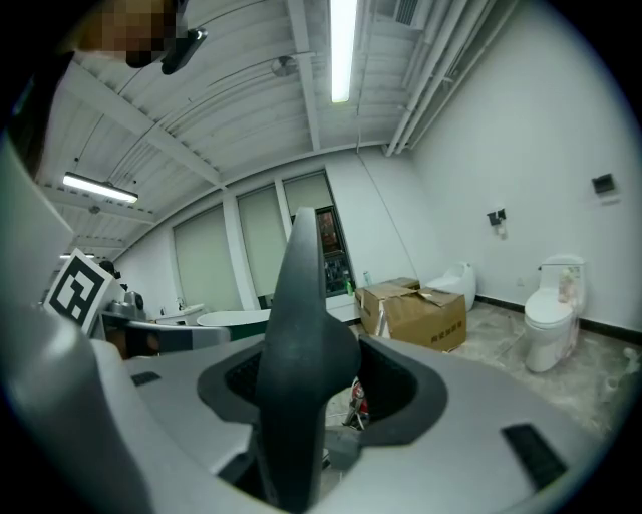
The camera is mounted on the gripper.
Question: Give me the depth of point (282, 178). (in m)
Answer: 2.28 meters

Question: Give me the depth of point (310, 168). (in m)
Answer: 2.23 meters

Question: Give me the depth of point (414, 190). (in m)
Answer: 2.08 meters

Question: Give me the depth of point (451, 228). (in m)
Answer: 1.72 meters

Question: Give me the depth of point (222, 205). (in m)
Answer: 2.34 meters

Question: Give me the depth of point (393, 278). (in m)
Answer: 2.07 meters

